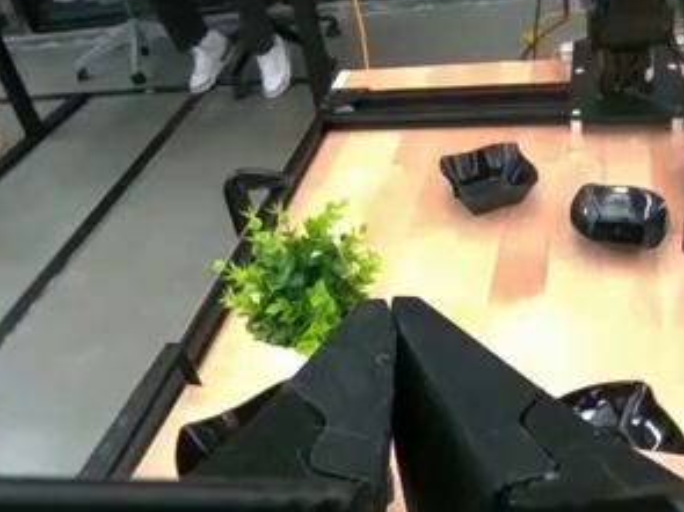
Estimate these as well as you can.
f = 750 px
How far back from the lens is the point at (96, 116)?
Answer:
2.923 metres
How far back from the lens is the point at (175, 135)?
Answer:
2.673 metres
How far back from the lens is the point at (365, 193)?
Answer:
0.852 metres
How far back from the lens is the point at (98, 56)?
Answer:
3.300 metres
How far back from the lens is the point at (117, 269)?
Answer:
2.075 metres
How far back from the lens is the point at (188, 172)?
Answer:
2.449 metres
